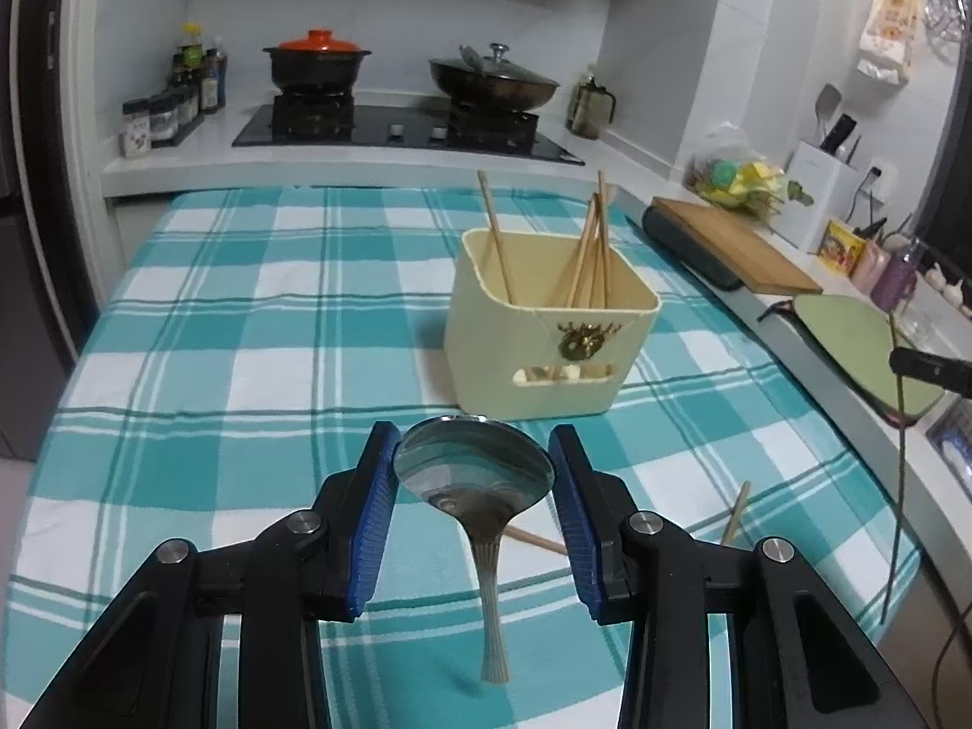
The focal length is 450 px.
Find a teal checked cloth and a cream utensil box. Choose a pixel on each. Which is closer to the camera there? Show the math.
Teal checked cloth: pixel (273, 322), depth ≈ 44.2 cm
Cream utensil box: pixel (530, 359), depth ≈ 35.1 cm
Depths: 35.1 < 44.2
Answer: cream utensil box
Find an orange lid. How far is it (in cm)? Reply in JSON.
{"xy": [318, 41], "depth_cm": 80.6}
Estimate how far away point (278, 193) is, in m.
0.696
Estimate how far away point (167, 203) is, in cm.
66.3
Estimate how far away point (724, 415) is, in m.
0.445
